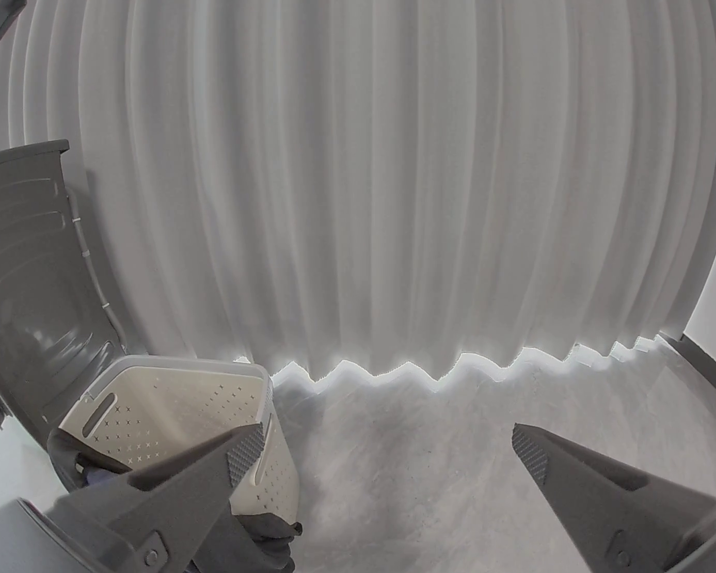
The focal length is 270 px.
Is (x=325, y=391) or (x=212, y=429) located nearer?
(x=212, y=429)

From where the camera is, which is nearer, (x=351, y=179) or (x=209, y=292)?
(x=351, y=179)

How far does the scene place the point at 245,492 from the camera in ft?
0.92

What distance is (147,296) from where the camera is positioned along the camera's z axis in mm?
788

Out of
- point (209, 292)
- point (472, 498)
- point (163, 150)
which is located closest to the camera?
point (472, 498)

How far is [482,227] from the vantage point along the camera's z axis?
24.18 inches

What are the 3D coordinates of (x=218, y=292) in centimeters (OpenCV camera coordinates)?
(-45.7, 1.9, 83.1)

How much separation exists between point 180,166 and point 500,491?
1164 millimetres

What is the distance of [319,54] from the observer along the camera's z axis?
0.48m

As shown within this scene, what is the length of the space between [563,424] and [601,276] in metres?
0.48

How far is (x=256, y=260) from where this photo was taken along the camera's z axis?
2.308 feet

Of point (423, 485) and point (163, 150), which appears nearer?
point (423, 485)

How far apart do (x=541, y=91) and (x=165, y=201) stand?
100.4cm

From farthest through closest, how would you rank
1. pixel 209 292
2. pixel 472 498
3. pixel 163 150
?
pixel 209 292, pixel 163 150, pixel 472 498

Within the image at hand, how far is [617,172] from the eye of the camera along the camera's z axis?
0.50 metres

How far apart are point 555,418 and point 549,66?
0.96m

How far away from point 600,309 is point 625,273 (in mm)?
158

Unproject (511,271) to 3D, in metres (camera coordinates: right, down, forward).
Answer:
(0.436, -0.046, 0.696)

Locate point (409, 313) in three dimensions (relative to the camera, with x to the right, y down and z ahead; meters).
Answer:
(0.146, 0.078, 0.762)

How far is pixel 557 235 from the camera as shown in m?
0.63

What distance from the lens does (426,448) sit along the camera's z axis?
2.026ft

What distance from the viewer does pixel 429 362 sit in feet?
2.69

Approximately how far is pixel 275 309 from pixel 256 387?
0.36 metres
